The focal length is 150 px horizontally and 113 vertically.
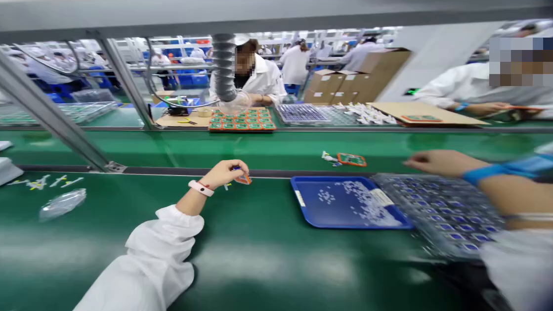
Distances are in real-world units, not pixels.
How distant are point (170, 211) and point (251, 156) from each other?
0.80 metres

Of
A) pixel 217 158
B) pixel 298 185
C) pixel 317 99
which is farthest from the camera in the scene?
pixel 317 99

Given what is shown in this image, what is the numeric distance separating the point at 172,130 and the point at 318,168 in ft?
3.59

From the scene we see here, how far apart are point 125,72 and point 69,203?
589mm

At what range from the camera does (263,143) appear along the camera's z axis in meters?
1.03

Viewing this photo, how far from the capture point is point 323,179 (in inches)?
21.04

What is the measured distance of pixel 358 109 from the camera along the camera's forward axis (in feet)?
3.62

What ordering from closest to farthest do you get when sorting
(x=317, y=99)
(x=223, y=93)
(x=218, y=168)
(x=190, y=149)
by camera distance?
(x=218, y=168)
(x=223, y=93)
(x=190, y=149)
(x=317, y=99)

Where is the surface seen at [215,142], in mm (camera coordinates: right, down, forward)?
(-351, -96, 850)

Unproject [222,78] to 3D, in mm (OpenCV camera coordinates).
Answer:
(-186, -365, 497)

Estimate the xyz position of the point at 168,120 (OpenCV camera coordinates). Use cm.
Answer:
(-58.1, -25.1, 70.1)

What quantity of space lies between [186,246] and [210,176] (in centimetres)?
16.4

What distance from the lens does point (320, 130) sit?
897mm

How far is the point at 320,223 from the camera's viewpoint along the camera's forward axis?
0.41 m

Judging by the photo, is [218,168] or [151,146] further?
[151,146]

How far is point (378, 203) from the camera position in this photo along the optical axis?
51.3cm

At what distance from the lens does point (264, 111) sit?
0.89 m

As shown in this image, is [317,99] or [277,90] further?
[317,99]

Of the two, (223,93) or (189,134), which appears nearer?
(223,93)

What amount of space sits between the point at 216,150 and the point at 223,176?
666 millimetres

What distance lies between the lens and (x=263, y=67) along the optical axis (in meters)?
0.89

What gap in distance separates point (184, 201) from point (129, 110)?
115.2 centimetres

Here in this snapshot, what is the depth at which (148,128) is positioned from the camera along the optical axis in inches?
24.25
